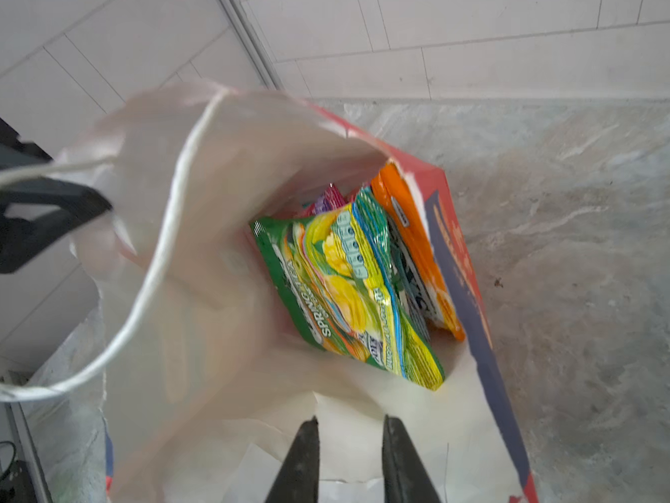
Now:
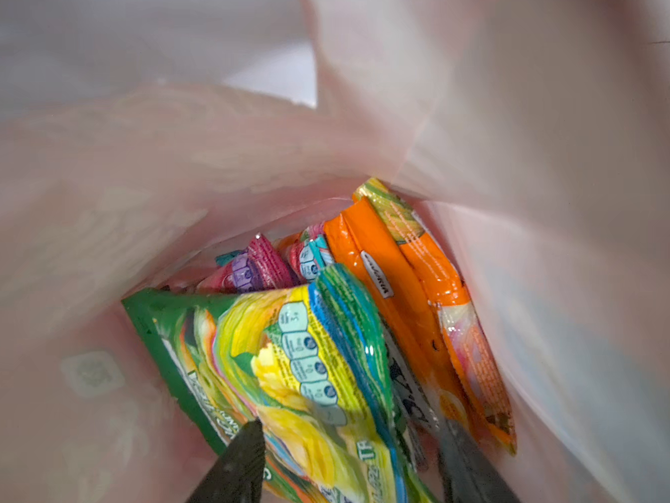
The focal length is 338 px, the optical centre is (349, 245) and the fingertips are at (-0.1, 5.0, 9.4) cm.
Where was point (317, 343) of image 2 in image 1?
[354, 230]
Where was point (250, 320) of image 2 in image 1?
[323, 223]
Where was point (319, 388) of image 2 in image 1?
[355, 256]
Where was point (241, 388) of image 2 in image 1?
[316, 264]
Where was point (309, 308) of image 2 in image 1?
[351, 213]
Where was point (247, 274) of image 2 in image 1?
[323, 208]
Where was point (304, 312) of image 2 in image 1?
[349, 215]
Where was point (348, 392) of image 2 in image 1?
[368, 258]
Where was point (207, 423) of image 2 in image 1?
[294, 299]
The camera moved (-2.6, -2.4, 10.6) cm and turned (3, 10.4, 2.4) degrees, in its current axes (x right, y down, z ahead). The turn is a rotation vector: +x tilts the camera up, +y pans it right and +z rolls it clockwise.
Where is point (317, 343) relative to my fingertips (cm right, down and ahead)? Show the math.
In image 1: (354, 230)
Lens distortion: small, but non-square pixels can throw off triangulation
Estimated depth ≈ 12.5 cm
Right of the camera ≈ -1.2 cm
Down from the camera ≈ 3.4 cm
From the fingertips = (right, down, depth) − fingertips = (-1.2, 3.4, 12.5) − (-0.1, 5.0, 9.4) = (-1.1, -1.6, 3.1) cm
If I closed now, would that point be between the fingertips? no
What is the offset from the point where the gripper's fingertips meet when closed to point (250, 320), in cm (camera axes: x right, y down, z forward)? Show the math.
In image 1: (323, 223)
Lens distortion: small, but non-square pixels can throw off triangulation
Estimated depth ≈ 14.0 cm
Right of the camera ≈ -4.1 cm
Down from the camera ≈ 2.9 cm
From the fingertips = (right, down, depth) − fingertips = (-4.1, 2.9, 14.0) − (-0.1, 5.0, 9.4) = (-4.0, -2.1, 4.6) cm
If I closed now, would that point be between the fingertips? no
